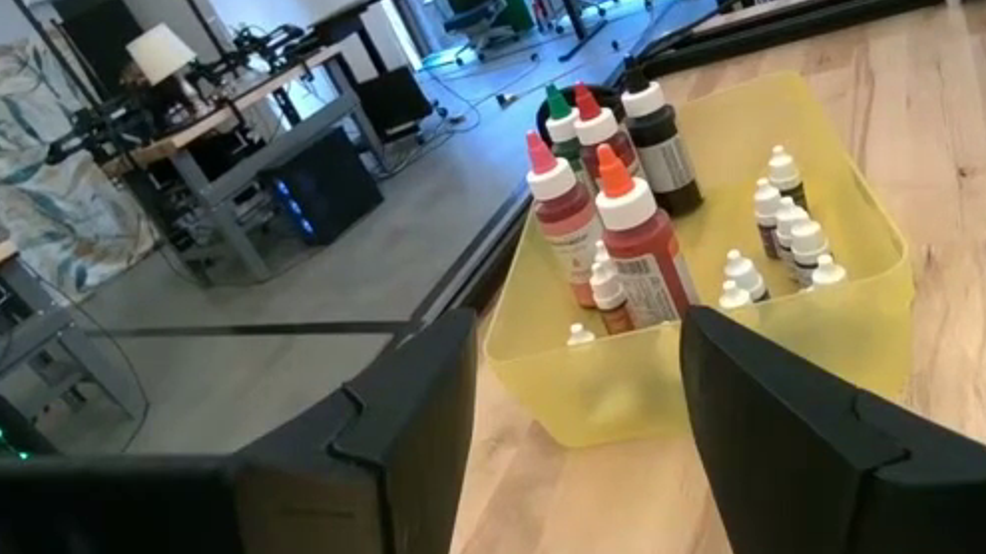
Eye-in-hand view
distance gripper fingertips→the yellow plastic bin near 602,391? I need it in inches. 8 in
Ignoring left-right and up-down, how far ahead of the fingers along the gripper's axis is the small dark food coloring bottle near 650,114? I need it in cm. 34 cm
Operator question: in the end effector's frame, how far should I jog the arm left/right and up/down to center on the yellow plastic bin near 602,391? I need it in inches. 1 in to the right and 4 in down
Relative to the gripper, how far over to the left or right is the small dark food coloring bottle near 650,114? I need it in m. 0.07 m to the right
